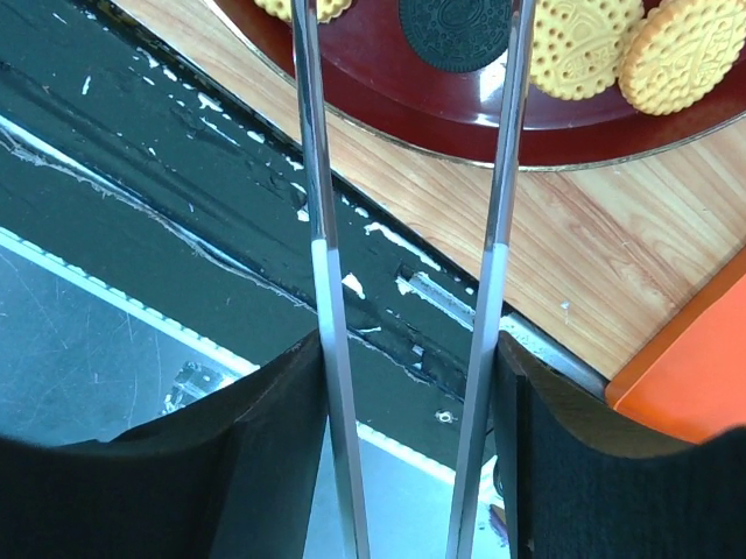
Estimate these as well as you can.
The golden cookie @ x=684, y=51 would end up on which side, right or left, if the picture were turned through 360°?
right
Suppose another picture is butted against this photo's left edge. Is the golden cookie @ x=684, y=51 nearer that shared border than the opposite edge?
no
